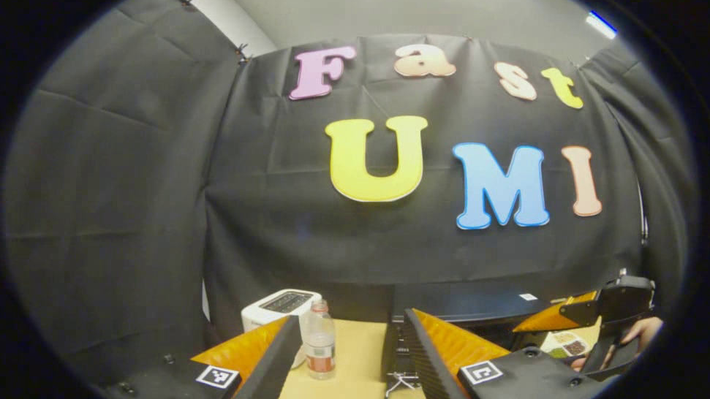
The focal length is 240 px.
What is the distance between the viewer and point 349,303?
2.294 ft

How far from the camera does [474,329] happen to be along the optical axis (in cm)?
32.6

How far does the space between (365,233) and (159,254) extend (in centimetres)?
68.8

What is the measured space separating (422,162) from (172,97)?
3.213 feet

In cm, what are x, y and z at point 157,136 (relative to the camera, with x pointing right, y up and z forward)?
(-67.5, 26.3, 56.4)

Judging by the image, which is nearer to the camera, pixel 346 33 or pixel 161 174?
pixel 161 174

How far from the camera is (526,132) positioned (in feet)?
2.282

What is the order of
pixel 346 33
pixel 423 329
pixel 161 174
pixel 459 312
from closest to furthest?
pixel 423 329 → pixel 459 312 → pixel 161 174 → pixel 346 33

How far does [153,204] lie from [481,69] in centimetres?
140.8

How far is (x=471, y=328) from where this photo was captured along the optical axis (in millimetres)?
323

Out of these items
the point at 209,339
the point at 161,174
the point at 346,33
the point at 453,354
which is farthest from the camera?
the point at 346,33

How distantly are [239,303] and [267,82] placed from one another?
114.5 centimetres

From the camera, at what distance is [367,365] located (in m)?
0.425

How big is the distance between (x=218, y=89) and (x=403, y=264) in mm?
1170

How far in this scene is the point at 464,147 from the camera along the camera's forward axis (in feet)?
2.398

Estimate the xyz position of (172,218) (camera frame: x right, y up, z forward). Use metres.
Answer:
(-0.611, -0.065, 0.611)

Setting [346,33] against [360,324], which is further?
[346,33]

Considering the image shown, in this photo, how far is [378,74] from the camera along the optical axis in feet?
2.816

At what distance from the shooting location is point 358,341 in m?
0.551

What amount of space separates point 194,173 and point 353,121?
0.637 m

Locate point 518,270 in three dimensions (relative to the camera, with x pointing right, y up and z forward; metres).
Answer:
(0.552, -0.259, 0.607)

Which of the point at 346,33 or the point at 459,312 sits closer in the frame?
the point at 459,312

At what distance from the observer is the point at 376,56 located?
2.897ft
